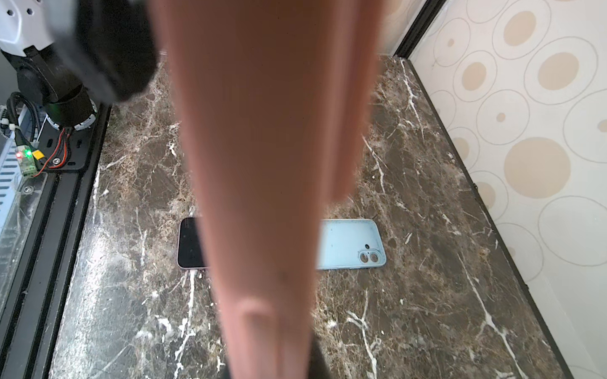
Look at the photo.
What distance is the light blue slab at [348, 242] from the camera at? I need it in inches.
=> 19.0
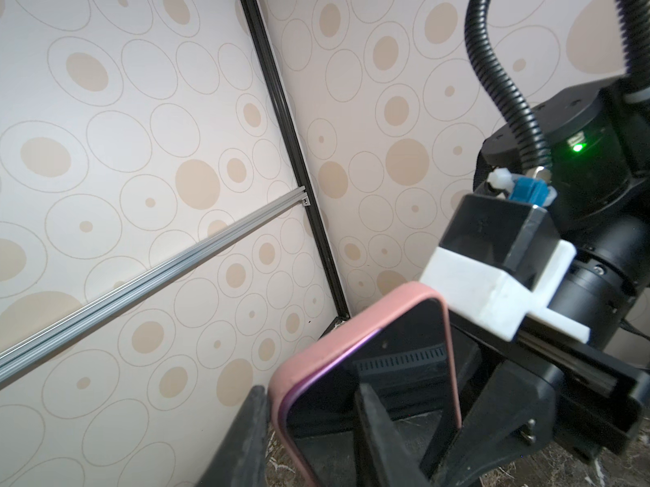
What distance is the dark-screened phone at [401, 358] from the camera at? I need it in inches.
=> 4.1
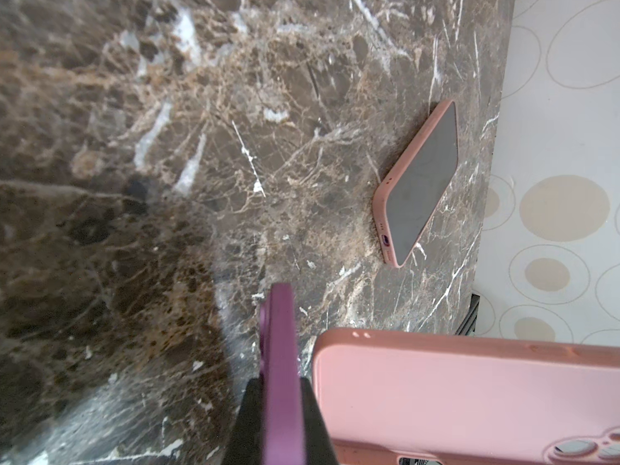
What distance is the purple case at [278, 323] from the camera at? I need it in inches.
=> 3.1
